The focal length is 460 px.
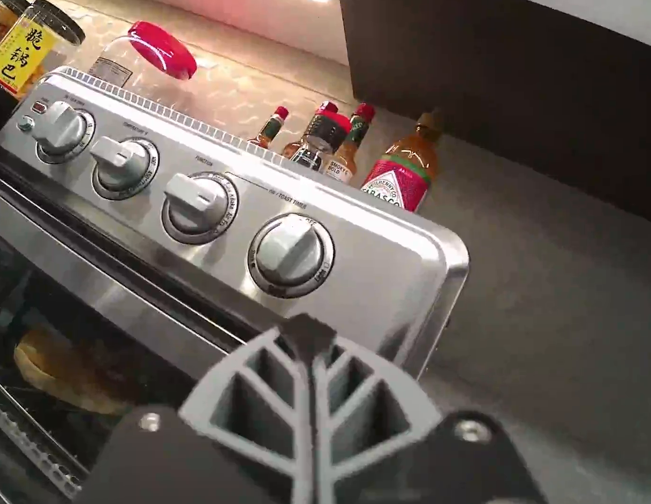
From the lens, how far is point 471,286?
618 millimetres

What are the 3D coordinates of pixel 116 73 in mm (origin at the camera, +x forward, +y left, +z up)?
(614, 300, 252)

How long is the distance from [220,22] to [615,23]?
67.2 centimetres

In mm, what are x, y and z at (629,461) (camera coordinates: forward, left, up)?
(535, -376, -264)

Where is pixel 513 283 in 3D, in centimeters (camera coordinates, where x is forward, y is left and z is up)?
(61.1, -24.9, -4.5)

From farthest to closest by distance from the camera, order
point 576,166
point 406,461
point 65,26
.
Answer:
point 65,26
point 576,166
point 406,461

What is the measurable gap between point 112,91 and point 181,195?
0.497ft

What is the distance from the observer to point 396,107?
67.8 cm

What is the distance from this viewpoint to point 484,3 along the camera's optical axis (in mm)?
419

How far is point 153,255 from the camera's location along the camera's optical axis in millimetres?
286

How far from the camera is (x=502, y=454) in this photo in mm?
73

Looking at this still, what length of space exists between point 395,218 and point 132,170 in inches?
6.82

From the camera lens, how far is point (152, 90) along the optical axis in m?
0.73

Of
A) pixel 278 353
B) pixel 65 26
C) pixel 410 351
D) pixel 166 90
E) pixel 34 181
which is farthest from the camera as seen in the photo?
pixel 166 90

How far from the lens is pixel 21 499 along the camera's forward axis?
269 millimetres

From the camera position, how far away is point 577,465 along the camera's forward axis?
0.55 metres

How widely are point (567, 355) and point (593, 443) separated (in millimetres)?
112

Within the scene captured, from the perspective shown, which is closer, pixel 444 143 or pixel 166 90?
pixel 444 143

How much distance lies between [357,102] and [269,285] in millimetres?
531

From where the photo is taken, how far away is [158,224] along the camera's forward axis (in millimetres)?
288

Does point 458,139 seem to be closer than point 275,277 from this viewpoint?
No

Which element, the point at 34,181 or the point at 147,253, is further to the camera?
the point at 34,181

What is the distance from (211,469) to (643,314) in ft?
2.18
